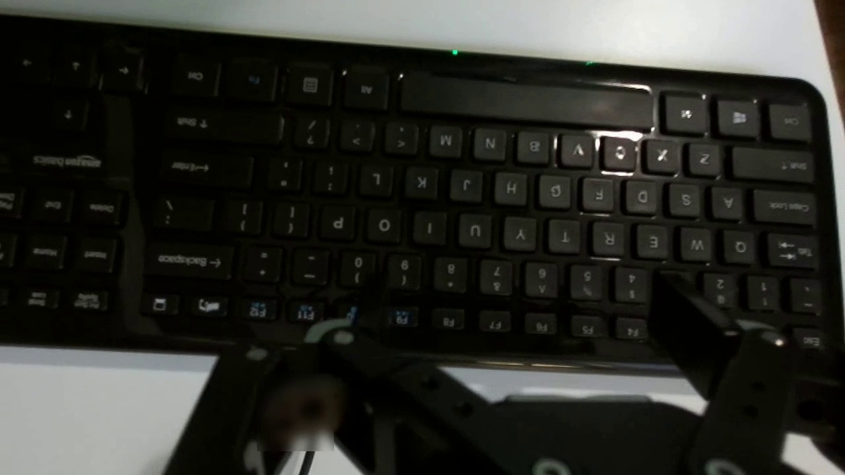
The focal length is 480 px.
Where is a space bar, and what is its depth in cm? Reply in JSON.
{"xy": [614, 107], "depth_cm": 21.2}
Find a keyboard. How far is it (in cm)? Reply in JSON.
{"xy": [247, 173], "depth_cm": 20.0}
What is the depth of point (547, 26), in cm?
23.1
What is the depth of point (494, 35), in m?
0.229
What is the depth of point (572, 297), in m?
0.200
